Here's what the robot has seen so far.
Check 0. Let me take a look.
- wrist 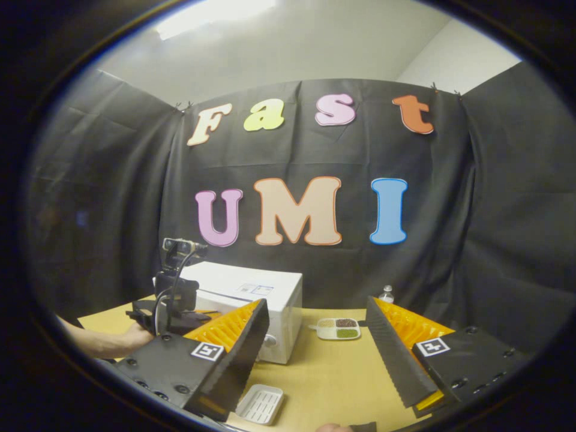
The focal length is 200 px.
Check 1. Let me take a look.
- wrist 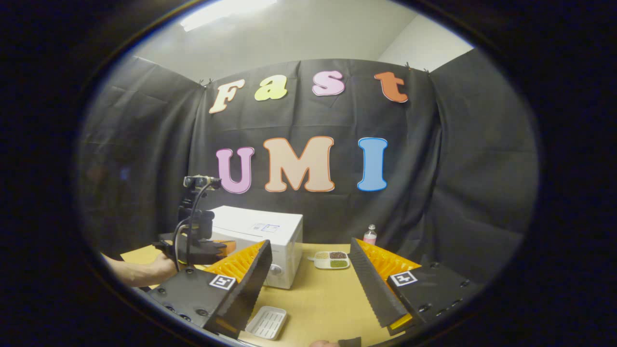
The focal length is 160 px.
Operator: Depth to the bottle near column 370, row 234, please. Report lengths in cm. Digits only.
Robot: 62.4
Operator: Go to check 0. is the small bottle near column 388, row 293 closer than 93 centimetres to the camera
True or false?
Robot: True.
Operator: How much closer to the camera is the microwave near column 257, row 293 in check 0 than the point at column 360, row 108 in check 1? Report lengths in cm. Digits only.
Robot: 29.5
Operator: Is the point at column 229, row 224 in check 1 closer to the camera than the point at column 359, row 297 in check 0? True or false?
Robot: True.
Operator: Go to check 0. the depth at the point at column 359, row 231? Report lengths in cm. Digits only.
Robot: 74.9
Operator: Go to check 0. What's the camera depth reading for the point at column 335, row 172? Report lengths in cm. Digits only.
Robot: 78.0
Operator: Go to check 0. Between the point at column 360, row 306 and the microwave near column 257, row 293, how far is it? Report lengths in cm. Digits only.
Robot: 53.8
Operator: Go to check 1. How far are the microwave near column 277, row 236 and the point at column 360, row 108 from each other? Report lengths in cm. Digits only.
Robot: 81.5
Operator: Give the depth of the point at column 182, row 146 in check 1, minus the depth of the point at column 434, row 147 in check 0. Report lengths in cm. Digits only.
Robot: 14.9
